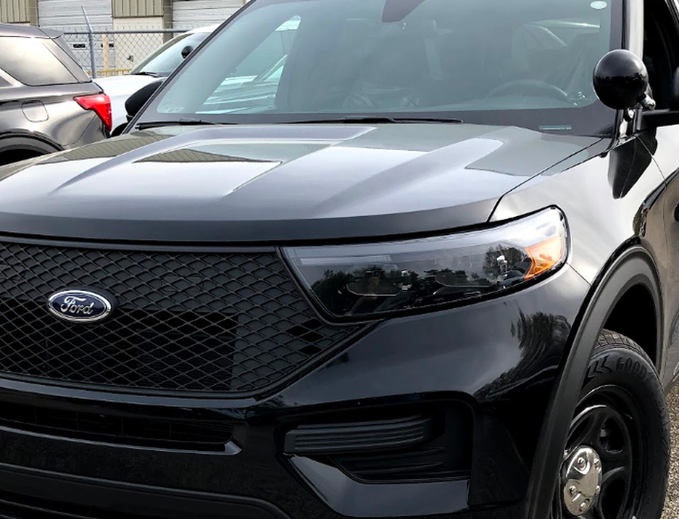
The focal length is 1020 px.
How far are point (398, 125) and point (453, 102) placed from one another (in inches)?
9.5

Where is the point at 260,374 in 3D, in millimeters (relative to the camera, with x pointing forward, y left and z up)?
(2001, 156, -227)

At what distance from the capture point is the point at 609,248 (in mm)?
2384

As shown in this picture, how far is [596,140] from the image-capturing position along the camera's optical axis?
2.76 metres

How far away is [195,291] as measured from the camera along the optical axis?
2.04 m

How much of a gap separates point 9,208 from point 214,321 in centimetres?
60

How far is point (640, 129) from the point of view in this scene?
9.64 ft

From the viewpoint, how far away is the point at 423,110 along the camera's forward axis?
3.14 meters

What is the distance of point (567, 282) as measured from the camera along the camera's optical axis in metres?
2.18

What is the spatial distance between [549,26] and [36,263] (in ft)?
6.15

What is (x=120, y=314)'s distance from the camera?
6.81ft

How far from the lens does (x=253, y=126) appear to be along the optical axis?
3.12 m

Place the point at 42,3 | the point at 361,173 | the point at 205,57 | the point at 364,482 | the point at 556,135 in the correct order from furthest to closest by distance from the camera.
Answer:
1. the point at 42,3
2. the point at 205,57
3. the point at 556,135
4. the point at 361,173
5. the point at 364,482

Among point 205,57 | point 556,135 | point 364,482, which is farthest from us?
point 205,57

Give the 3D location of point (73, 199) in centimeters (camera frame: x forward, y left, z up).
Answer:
(227, 60, 13)

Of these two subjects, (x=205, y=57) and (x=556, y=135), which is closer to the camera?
(x=556, y=135)

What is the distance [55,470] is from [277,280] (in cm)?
62

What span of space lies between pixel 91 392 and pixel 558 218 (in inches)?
42.2

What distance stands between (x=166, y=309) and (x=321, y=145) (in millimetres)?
805

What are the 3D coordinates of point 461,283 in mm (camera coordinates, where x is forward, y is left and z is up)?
(2042, -245, -49)

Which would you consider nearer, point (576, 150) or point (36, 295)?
point (36, 295)

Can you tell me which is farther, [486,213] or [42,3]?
[42,3]

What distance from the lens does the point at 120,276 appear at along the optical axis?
82.3 inches
